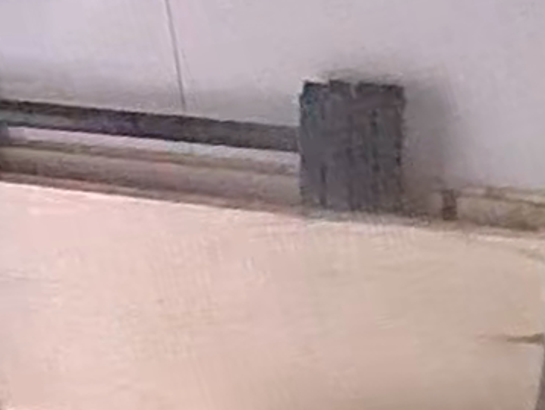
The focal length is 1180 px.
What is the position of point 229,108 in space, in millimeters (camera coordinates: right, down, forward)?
(-38, -85, 1044)

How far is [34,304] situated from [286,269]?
0.904 ft

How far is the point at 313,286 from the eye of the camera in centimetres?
113.4

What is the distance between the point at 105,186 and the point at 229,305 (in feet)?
0.574

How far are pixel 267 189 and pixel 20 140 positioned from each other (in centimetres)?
24.3

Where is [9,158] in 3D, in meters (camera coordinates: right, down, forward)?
(-0.253, -0.045, 1.134)

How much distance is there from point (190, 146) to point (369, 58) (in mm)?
191

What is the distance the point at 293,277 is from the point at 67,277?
0.232m

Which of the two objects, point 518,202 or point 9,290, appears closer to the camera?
point 518,202

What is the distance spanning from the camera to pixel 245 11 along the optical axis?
3.255ft

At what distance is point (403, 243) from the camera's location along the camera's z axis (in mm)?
1083

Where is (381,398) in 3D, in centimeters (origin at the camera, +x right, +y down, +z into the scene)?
(10.9, 19.3, 118.7)

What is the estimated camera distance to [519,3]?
0.922 metres

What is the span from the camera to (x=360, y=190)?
1.062m

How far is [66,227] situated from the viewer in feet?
3.749

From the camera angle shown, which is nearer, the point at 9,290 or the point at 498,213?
the point at 498,213

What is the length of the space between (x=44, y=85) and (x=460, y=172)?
384 mm

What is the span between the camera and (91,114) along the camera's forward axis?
107.8 cm

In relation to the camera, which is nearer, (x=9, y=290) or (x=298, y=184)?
(x=298, y=184)

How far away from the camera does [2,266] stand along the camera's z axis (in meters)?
1.194

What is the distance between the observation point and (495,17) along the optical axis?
0.937 m
